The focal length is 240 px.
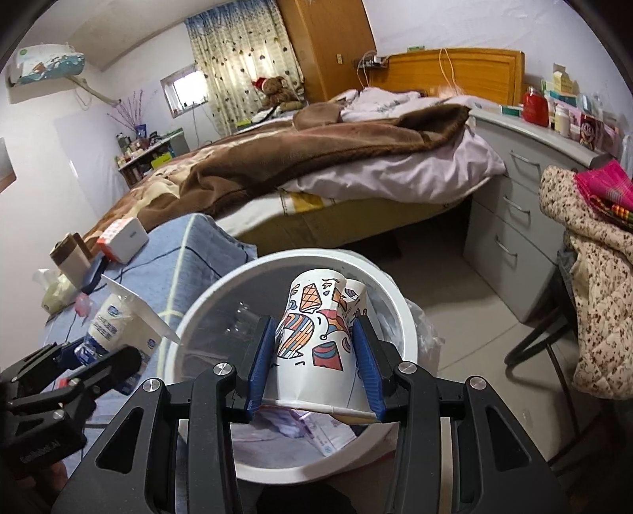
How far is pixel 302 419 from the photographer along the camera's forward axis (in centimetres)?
18.8

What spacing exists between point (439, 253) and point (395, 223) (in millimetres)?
353

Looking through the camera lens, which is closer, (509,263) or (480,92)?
(509,263)

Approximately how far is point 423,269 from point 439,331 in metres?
0.271

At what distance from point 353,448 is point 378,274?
0.153m

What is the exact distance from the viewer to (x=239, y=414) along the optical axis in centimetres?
6.2

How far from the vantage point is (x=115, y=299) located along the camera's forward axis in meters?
0.114

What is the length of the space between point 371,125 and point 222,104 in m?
2.200

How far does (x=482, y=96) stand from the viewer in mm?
656

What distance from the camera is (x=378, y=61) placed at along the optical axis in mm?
1249

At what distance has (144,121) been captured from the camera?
75.50 inches

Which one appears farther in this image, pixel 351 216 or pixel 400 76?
pixel 400 76

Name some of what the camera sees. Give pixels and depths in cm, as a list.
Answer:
- yogurt cup (114,320): 10.6 cm
- crushed patterned paper cup (316,340): 9.7 cm

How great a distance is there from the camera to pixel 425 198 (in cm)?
58.1

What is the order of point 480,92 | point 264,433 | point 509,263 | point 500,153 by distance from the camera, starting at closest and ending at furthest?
1. point 264,433
2. point 500,153
3. point 509,263
4. point 480,92

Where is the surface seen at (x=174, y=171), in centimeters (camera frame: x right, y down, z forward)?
(-73.8, -49.6, 110.9)

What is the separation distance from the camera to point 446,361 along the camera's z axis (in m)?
0.584

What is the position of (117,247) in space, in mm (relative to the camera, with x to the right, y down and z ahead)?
(-402, -32, 392)
